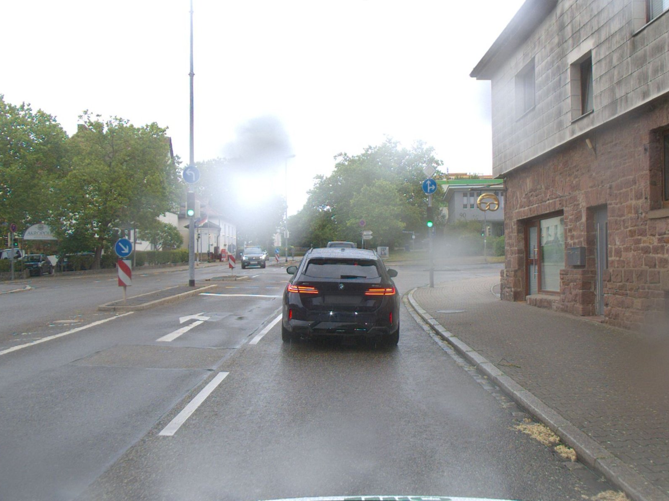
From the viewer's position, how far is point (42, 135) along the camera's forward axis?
48.1m

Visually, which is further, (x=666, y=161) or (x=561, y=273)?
(x=561, y=273)

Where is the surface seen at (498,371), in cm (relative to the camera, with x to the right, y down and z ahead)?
(201, 142, 821)

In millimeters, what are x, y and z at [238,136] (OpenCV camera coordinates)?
(-3359, -3806, 23788)

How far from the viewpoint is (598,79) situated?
11844 mm

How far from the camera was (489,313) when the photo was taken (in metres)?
14.7

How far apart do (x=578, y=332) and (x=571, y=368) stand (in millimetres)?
3283

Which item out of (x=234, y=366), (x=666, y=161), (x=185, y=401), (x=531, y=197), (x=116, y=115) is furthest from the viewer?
(x=116, y=115)

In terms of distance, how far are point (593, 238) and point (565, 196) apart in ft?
4.94

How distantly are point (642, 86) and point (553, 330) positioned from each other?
158 inches

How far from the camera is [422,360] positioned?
960cm

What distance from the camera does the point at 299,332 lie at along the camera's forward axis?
388 inches

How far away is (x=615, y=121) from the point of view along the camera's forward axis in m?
11.5

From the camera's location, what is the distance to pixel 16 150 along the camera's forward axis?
156 ft

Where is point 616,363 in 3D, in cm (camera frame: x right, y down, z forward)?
(351, 134, 830)

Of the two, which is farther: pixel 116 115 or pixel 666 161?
pixel 116 115

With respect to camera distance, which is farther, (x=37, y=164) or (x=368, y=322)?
(x=37, y=164)

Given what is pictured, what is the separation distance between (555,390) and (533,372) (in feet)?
3.79

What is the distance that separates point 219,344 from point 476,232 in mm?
66851

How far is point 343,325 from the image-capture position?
32.6 feet

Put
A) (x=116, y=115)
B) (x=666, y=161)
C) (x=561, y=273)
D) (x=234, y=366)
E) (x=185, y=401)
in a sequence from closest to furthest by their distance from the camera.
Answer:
(x=185, y=401)
(x=234, y=366)
(x=666, y=161)
(x=561, y=273)
(x=116, y=115)

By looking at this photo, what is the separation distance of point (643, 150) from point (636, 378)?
4.78m

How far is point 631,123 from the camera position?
36.4 ft
